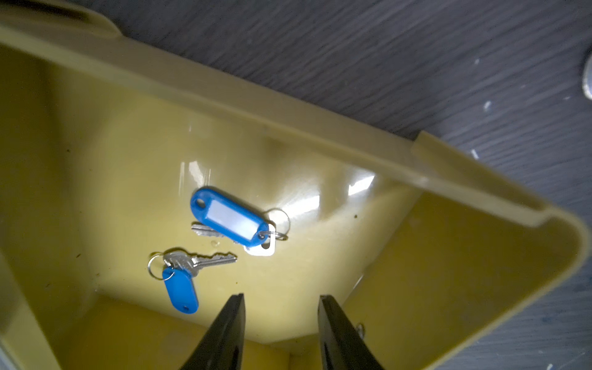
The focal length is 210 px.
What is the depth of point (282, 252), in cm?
13.3
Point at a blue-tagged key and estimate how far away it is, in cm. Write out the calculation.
Location: (214, 210)
Endpoints: (191, 197), (266, 239)
Apparent span = sqrt((266 - 191)**2 + (239 - 197)**2) = 86 px
True span ~ 5.0 cm
Depth = focal length * true span / apparent span = 210 * 5.0 / 86 = 12.2 cm
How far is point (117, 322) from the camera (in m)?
0.165
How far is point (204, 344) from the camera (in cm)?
6.7
